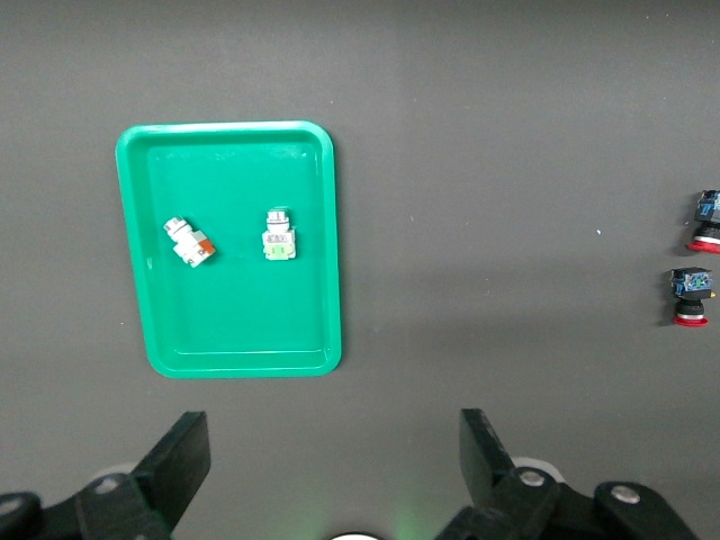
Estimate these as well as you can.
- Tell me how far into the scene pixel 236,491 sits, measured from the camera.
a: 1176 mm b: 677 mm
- b
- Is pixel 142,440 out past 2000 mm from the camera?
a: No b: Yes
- a
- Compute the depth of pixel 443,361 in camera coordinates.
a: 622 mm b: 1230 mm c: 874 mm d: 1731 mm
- a
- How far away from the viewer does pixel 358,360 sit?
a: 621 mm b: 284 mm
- a
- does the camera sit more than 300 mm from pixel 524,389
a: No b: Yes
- b
